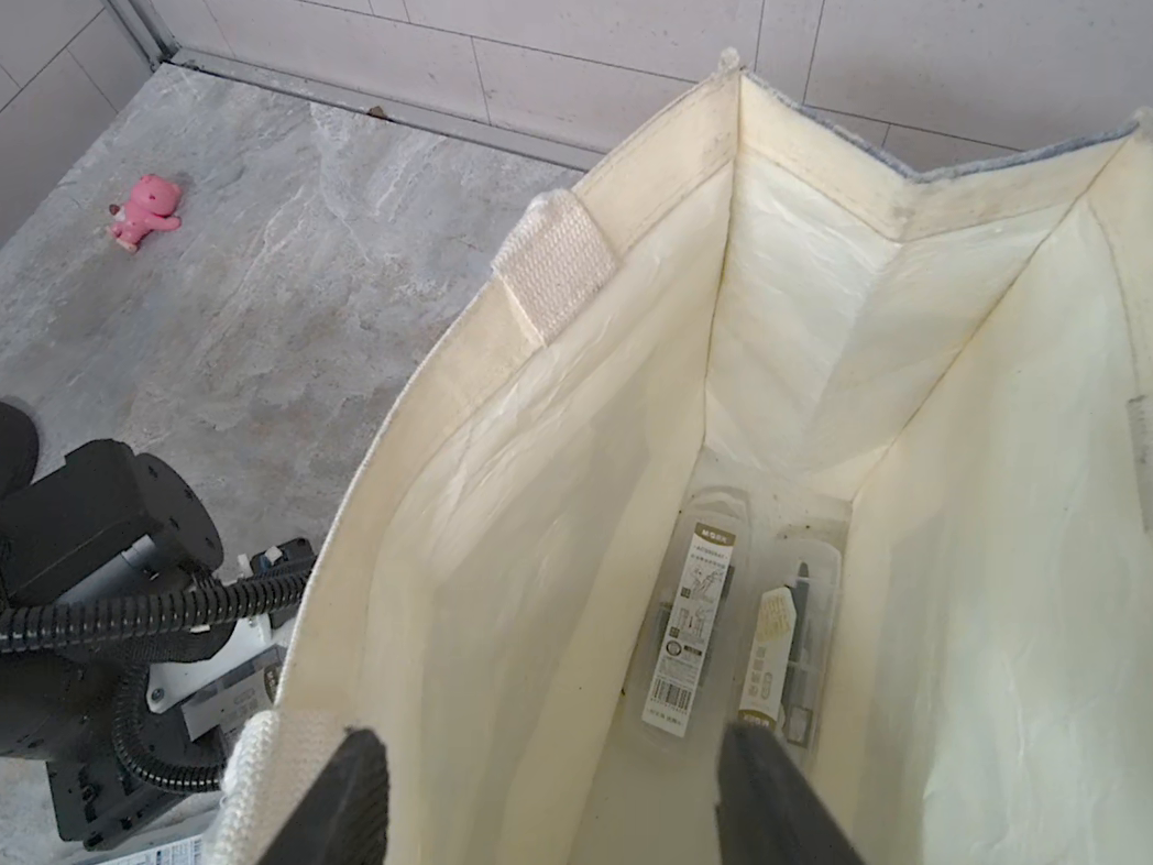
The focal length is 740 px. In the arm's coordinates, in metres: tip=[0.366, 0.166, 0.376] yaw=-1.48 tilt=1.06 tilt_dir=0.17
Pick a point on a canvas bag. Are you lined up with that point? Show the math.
Canvas bag: at (958, 354)
Going straight down, the gripper lands at: (646, 843)
Offset right in the image ≈ 0.155 m
Offset up in the image ≈ 0.170 m
Image right, in the arm's axes = (cos(yaw), sin(yaw)) = (cos(-1.48), sin(-1.48)) = (0.091, -0.996)
Image up, in the arm's axes = (-sin(yaw), cos(yaw)) = (0.996, 0.091)
Move = offset right × image right + offset up × image up = 0.155 × (0.091, -0.996) + 0.170 × (0.996, 0.091) = (0.183, -0.139) m
Goal = tip + move = (0.366, 0.166) + (0.183, -0.139) = (0.549, 0.027) m
Length of the move = √(0.183² + (-0.139)²) = 0.230 m
Lined up (within 0.02 m)? 0.230 ≥ 0.02, so no
